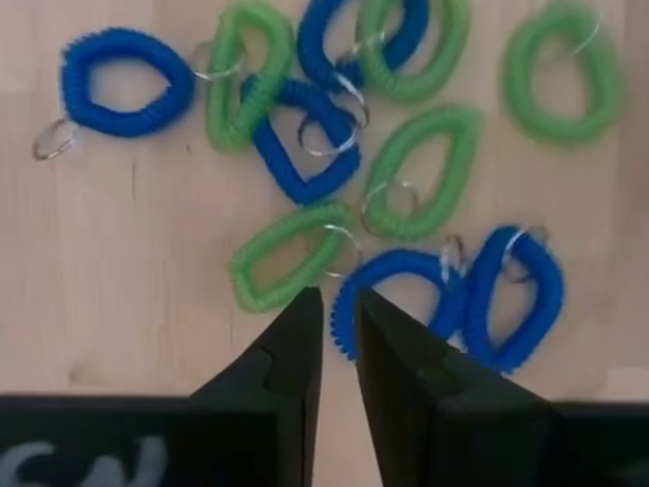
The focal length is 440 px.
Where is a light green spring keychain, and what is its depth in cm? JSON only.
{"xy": [230, 127], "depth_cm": 17.4}
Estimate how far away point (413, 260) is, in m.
0.179
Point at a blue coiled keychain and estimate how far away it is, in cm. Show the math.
Pixel: (511, 242)
Edges: (470, 275), (552, 325)
Size in pixels = sqrt((552 - 470)^2 + (325 - 275)^2) = 96 px
Real size: about 3.9 cm
Depth = focal length * real size / size in pixels = 440 * 3.9 / 96 = 17.9 cm
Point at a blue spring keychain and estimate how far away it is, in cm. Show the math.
Pixel: (112, 45)
Edges: (93, 33), (119, 136)
Size in pixels = sqrt((119 - 93)^2 + (136 - 33)^2) = 106 px
Real size: about 4.2 cm
Depth = focal length * real size / size in pixels = 440 * 4.2 / 106 = 17.4 cm
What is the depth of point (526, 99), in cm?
17.8
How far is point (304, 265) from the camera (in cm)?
18.4
